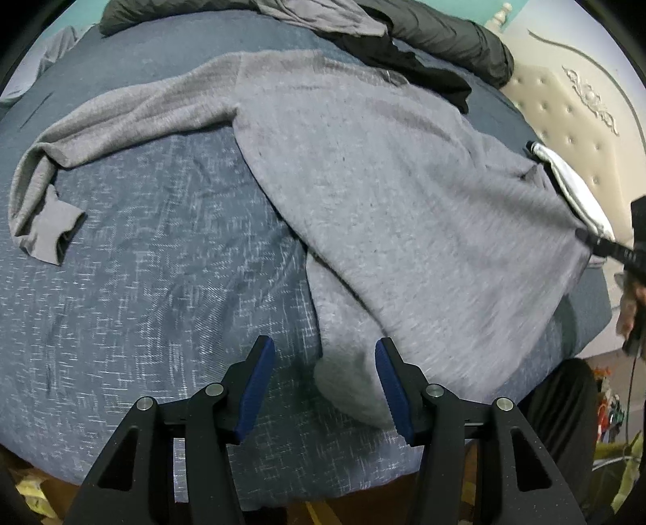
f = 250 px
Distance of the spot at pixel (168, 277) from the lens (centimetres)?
17.1cm
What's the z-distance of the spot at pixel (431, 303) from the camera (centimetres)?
22.0cm
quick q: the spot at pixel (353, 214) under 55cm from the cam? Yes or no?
yes
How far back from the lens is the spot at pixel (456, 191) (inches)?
11.5in
